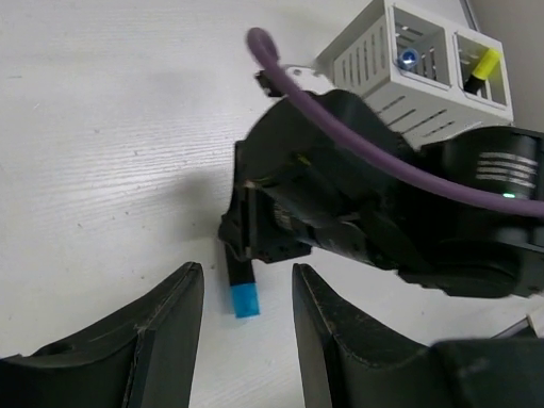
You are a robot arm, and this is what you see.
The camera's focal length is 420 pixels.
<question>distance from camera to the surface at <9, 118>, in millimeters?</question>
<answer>366mm</answer>
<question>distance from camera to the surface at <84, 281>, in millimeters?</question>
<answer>362mm</answer>
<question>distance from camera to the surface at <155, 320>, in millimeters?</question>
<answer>90mm</answer>
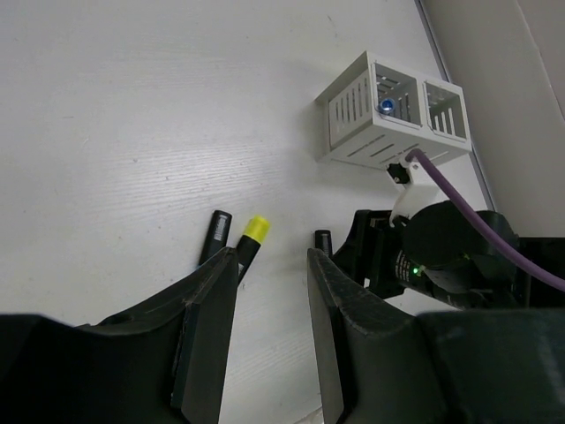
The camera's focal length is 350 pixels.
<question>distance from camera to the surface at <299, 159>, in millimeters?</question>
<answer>517mm</answer>
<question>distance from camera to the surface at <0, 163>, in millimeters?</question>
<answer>348mm</answer>
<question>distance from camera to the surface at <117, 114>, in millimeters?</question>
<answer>410mm</answer>
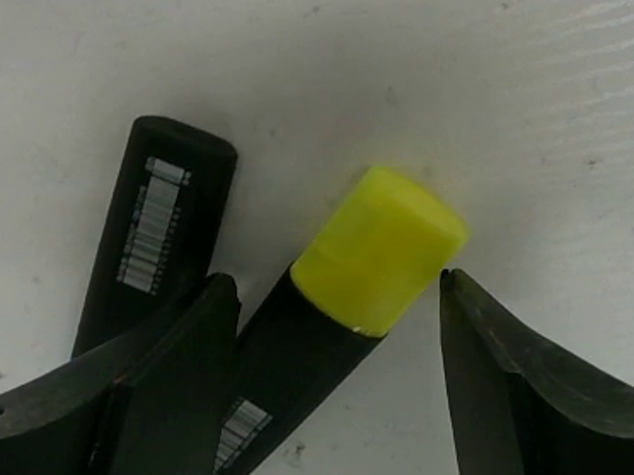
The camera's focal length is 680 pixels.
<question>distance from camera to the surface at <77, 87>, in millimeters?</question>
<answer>152mm</answer>
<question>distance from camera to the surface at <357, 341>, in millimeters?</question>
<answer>152mm</answer>
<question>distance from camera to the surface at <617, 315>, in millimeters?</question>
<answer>152mm</answer>
